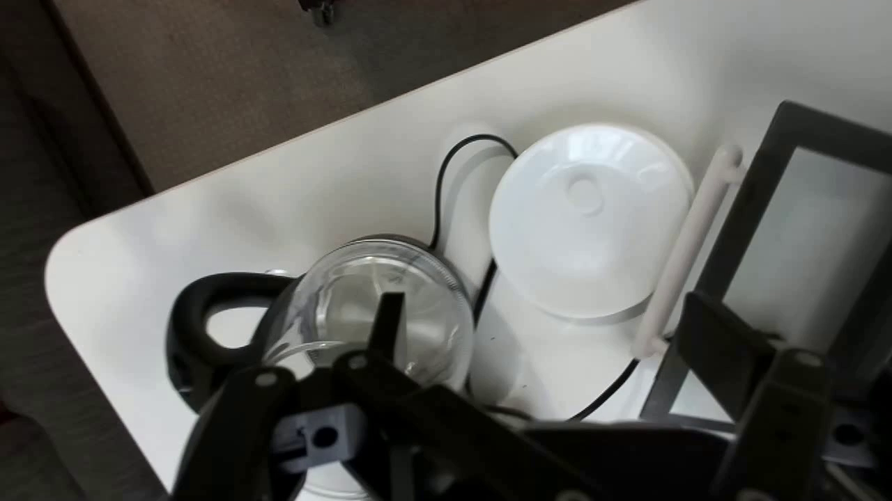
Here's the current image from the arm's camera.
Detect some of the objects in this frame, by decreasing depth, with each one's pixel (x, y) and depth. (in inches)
- white plate: [585, 222]; 17.8 in
- dark gray frame: [858, 354]; 17.2 in
- glass kettle: [321, 314]; 16.1 in

